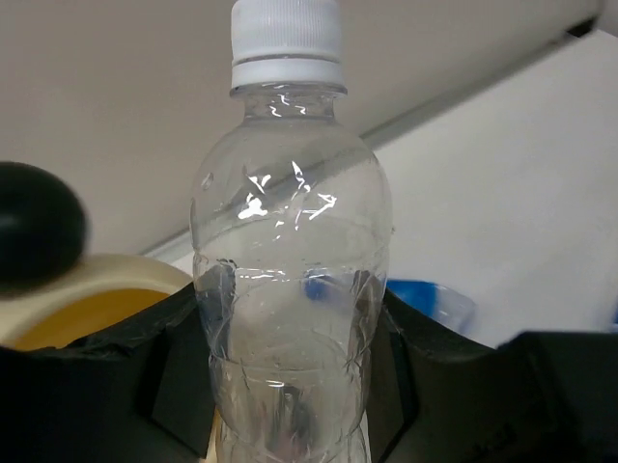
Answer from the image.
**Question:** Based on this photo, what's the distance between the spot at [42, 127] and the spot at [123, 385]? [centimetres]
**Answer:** 49.5 centimetres

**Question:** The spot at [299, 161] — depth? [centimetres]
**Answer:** 10.2 centimetres

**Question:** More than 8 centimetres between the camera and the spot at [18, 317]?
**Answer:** yes

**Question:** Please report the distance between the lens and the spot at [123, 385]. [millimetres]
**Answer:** 62 millimetres

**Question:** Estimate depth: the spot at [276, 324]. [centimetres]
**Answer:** 10.3 centimetres

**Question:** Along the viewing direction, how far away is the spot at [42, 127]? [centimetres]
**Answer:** 44.1 centimetres

